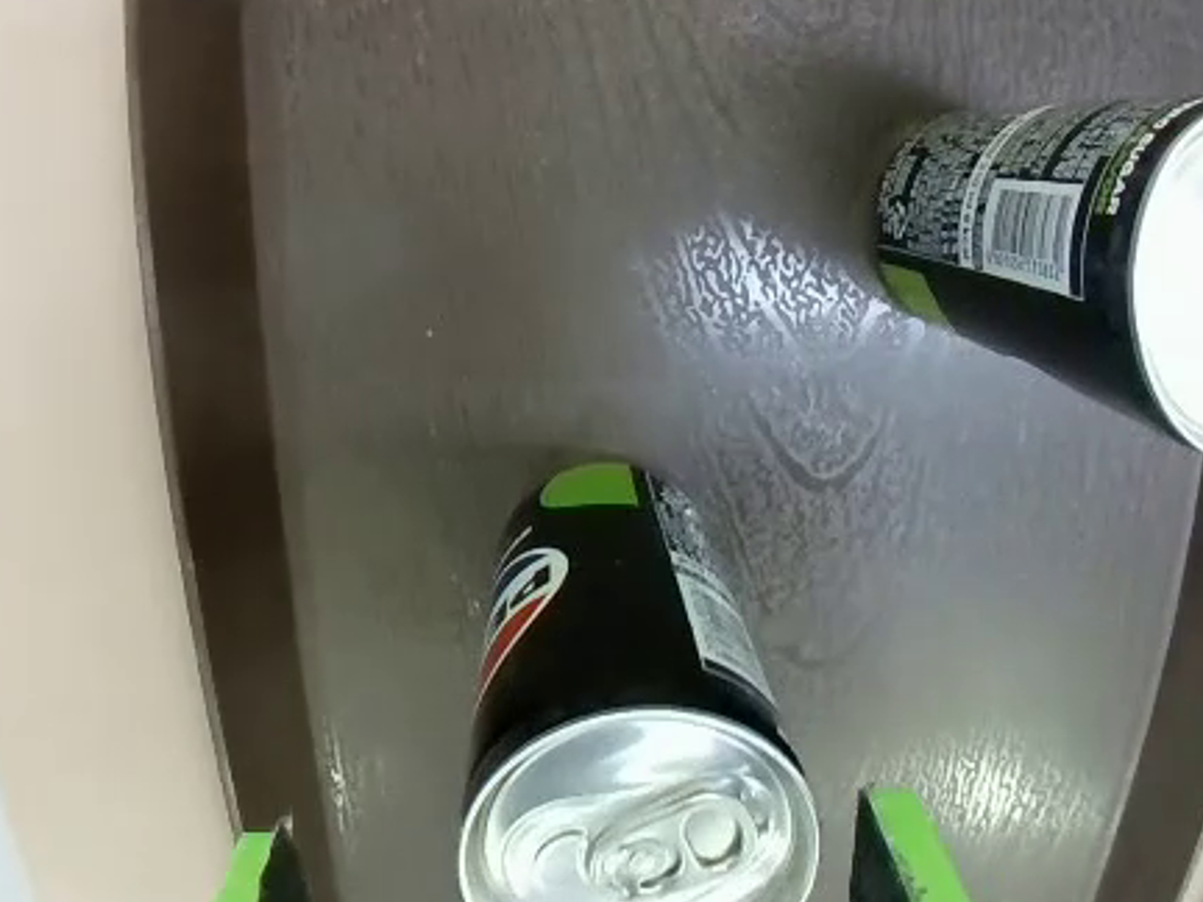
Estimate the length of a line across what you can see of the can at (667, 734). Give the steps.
True size ~ 4.6 cm
Opposite edges: (478, 712), (790, 749)
Apparent size = sqrt((790 - 478)**2 + (749 - 712)**2) = 314 px
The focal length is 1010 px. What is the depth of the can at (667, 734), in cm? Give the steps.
Depth = focal length * true size / apparent size = 1010 * 4.6 / 314 = 14.8 cm
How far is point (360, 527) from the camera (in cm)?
24.7
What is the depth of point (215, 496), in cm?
22.8
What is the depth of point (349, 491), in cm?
24.4
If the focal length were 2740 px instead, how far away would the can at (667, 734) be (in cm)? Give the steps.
Depth = focal length * true size / apparent size = 2740 * 4.6 / 314 = 40.1 cm
